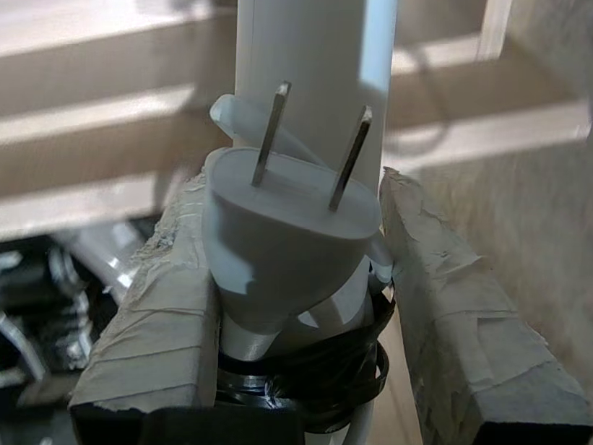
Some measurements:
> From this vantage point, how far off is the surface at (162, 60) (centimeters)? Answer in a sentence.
Measured from the camera, the surface at (162, 60) is 37.8 centimeters away.
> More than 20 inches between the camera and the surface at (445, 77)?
no
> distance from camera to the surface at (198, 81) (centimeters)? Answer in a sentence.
The estimated depth of the surface at (198, 81) from the camera is 35.3 centimeters.
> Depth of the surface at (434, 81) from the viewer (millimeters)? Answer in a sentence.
The camera is separated from the surface at (434, 81) by 343 millimeters.
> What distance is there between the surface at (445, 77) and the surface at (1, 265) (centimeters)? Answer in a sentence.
Measured in 3D, the distance from the surface at (445, 77) to the surface at (1, 265) is 62.2 centimeters.
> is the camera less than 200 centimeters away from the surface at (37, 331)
yes
